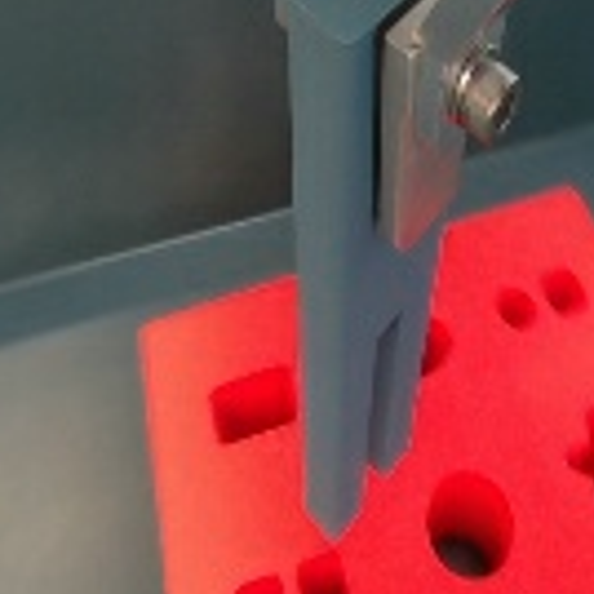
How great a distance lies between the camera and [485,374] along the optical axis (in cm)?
30.7

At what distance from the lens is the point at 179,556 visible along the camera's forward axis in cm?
28.0

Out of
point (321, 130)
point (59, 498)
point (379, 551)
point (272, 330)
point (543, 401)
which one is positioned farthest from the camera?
point (59, 498)

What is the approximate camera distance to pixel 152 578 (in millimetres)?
328

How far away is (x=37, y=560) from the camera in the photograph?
0.337 meters

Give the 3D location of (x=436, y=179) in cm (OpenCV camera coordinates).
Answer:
(2.8, -1.8, 13.7)

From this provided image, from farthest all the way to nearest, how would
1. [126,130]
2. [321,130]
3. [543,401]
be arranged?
[126,130], [543,401], [321,130]

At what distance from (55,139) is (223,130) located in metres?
0.091

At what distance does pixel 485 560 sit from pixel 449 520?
0.076 ft

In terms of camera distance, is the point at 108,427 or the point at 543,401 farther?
the point at 108,427

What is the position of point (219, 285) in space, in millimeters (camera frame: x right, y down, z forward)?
(-44, -5, 407)

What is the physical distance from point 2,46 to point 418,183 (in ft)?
0.965

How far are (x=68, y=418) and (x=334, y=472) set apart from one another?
8.68 inches

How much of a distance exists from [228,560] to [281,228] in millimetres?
185

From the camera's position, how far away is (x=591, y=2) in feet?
1.333

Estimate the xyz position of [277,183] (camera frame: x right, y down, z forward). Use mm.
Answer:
(-11, -51, 423)

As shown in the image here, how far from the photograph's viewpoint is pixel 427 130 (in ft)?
0.390

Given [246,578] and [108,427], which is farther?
[108,427]

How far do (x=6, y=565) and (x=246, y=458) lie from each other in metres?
0.131

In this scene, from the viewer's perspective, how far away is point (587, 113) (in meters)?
0.441

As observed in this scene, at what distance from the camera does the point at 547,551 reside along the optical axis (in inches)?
10.51

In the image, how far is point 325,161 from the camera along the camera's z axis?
0.130 metres
